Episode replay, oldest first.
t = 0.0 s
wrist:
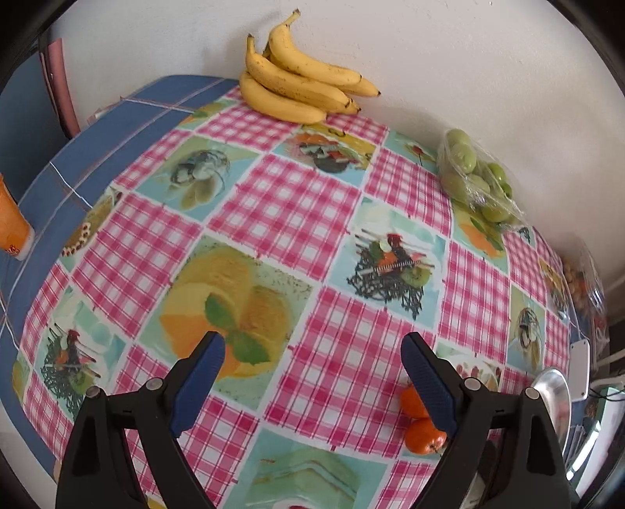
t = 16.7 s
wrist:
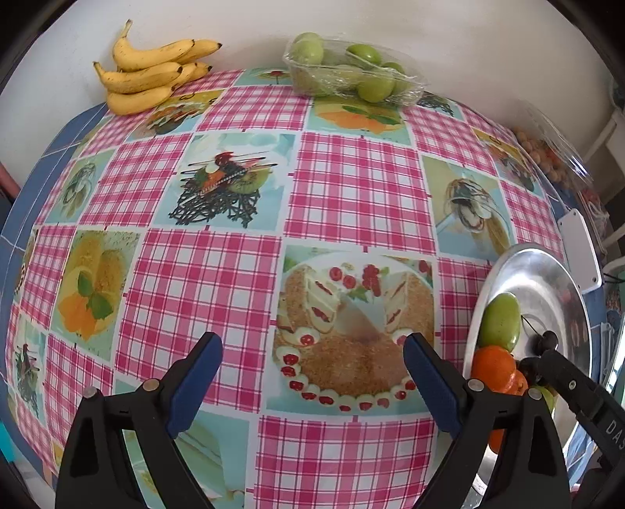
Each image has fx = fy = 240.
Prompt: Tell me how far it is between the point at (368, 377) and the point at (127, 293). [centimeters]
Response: 20

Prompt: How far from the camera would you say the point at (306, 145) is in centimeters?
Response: 21

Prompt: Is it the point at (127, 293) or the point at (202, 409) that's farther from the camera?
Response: point at (127, 293)

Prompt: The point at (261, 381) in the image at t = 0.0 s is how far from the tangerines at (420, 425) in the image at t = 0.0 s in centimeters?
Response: 13

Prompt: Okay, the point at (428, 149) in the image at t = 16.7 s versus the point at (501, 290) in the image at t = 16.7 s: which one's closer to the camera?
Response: point at (501, 290) in the image at t = 16.7 s

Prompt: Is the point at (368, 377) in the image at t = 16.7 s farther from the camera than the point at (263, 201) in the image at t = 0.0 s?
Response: no

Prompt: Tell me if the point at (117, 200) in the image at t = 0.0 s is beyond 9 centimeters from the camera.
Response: yes

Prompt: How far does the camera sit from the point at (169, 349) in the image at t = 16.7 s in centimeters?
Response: 14

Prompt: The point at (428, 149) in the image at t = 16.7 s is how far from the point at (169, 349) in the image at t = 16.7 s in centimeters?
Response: 32

